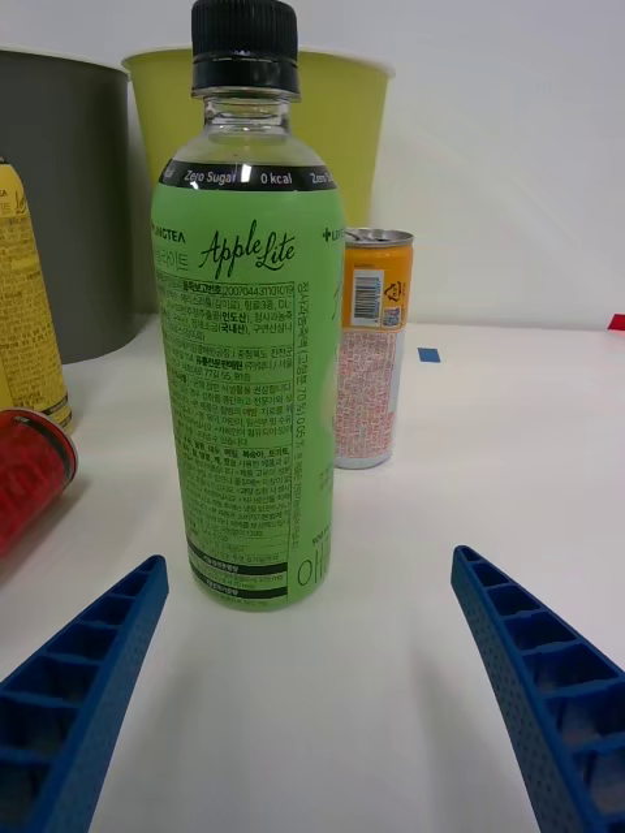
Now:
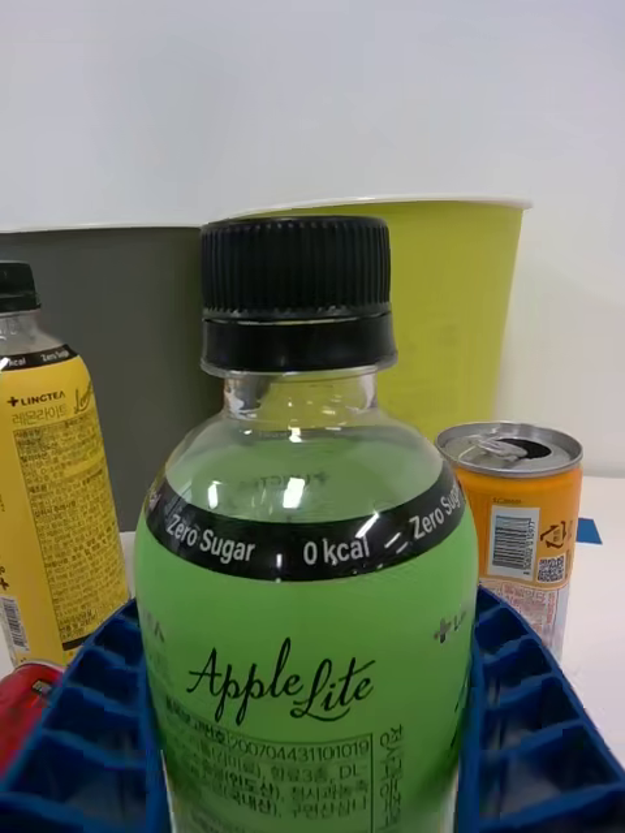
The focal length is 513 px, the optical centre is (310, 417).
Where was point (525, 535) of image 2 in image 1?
[374, 291]
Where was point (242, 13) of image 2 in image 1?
out of view
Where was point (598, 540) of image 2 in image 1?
[438, 360]
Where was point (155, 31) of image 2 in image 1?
out of view
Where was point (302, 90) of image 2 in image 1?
out of view
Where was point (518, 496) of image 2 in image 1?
[371, 261]
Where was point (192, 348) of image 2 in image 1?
[97, 189]
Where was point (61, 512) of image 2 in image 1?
[11, 300]
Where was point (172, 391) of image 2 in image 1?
[80, 230]
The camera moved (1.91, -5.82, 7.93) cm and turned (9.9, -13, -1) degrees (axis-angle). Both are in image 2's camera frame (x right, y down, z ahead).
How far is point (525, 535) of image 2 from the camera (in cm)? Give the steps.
Same point in image 1: (374, 291)
Lens distortion: small
Without the rotation = (374, 291) rotated by (-9.9, 13, 1) degrees = (496, 380)
Parallax in y = 380 - 535 = -155 px
Pixels from centre = 380 - 417 = -37 px
Depth = (focal length · move down - pixels from centre · move ahead) / parallax = (513 · (-5.82) - (-37) · 7.93) / (-155) = (-2985.66 - (-293.41)) / (-155) = -2692.25 / (-155) = 17.4 cm
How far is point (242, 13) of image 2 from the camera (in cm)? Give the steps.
Same point in image 1: out of view, so can't triangulate
Depth by eye ≈ 41.6 cm
